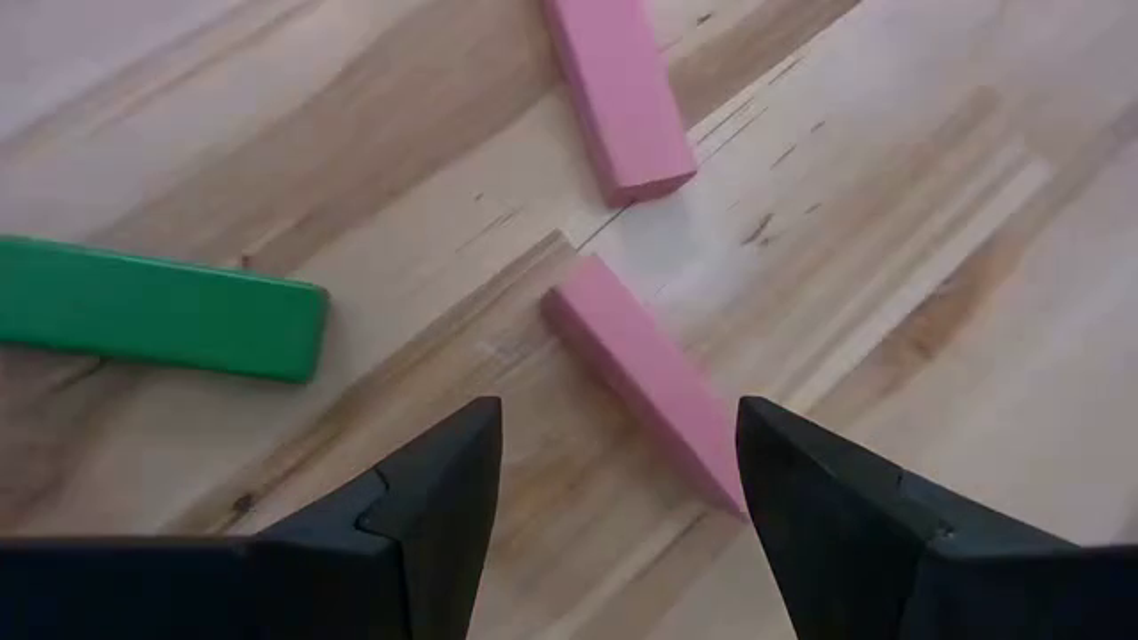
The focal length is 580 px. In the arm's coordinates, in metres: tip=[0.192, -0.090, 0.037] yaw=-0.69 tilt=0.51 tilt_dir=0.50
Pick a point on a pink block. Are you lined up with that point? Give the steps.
Pink block: pixel (644, 377)
Spot straight below the gripper: (571, 415)
Offset right in the picture ≈ 0.018 m
Offset up in the picture ≈ 0.011 m
Picture right, in the arm's axes = (cos(yaw), sin(yaw)) = (cos(-0.69), sin(-0.69)) = (0.771, -0.637)
Picture up, in the arm's axes = (-sin(yaw), cos(yaw)) = (0.637, 0.771)
Move = offset right × picture right + offset up × picture up = 0.018 × (0.771, -0.637) + 0.011 × (0.637, 0.771) = (0.021, -0.003) m
Target = tip + move = (0.192, -0.090) + (0.021, -0.003) = (0.213, -0.093) m
Length of the move = √(0.021² + (-0.003)²) = 0.021 m
Lined up (within 0.02 m)? 0.021 ≥ 0.02, so no
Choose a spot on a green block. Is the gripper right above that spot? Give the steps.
Green block: pixel (160, 310)
Spot straight below the gripper: (571, 415)
Offset right in the picture ≈ -0.098 m
Offset up in the picture ≈ 0.025 m
Picture right, in the arm's axes = (cos(yaw), sin(yaw)) = (cos(-0.69), sin(-0.69)) = (0.771, -0.637)
Picture up, in the arm's axes = (-sin(yaw), cos(yaw)) = (0.637, 0.771)
Move = offset right × picture right + offset up × picture up = -0.098 × (0.771, -0.637) + 0.025 × (0.637, 0.771) = (-0.060, 0.082) m
Target = tip + move = (0.192, -0.090) + (-0.060, 0.082) = (0.132, -0.008) m
Length of the move = √((-0.060)² + 0.082²) = 0.102 m
Lined up (within 0.02 m)? 0.102 ≥ 0.02, so no
